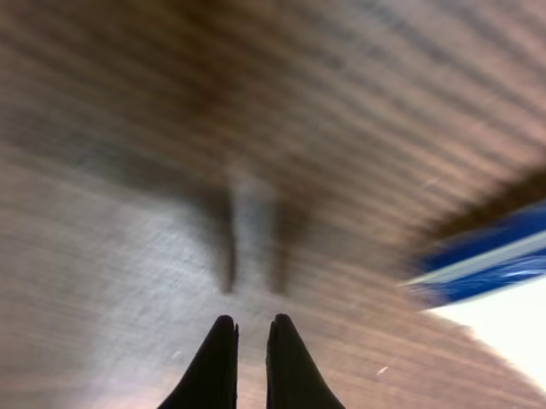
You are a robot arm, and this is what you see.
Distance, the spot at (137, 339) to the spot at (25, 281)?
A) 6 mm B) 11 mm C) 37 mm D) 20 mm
C
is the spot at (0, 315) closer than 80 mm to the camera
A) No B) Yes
A
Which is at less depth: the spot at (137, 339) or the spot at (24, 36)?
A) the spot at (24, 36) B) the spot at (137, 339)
A
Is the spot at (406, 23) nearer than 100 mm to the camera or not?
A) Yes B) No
A
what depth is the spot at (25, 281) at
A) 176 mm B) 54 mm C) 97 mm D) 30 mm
C
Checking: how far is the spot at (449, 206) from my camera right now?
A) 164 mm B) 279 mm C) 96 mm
C
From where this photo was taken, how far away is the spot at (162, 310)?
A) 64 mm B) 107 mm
B
